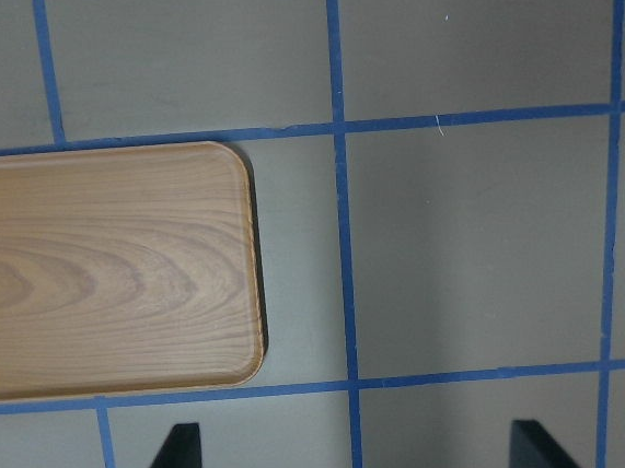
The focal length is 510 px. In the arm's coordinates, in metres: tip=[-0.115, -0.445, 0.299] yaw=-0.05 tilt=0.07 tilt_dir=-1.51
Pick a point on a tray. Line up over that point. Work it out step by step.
Tray: pixel (108, 280)
Going straight down, the gripper lands at: (324, 257)
Error right in the picture ≈ -0.195 m
Error up in the picture ≈ -0.018 m
Picture right, in the arm's axes = (cos(yaw), sin(yaw)) = (cos(-0.05), sin(-0.05)) = (0.999, -0.050)
Picture up, in the arm's axes = (-sin(yaw), cos(yaw)) = (0.050, 0.999)
Move = error right × picture right + error up × picture up = -0.195 × (0.999, -0.050) + (-0.018) × (0.050, 0.999) = (-0.196, -0.008) m
Target = tip + move = (-0.115, -0.445) + (-0.196, -0.008) = (-0.311, -0.453) m
Length of the move = √((-0.196)² + (-0.008)²) = 0.196 m
Lined up to begin with (within 0.02 m)? 0.196 ≥ 0.02, so no
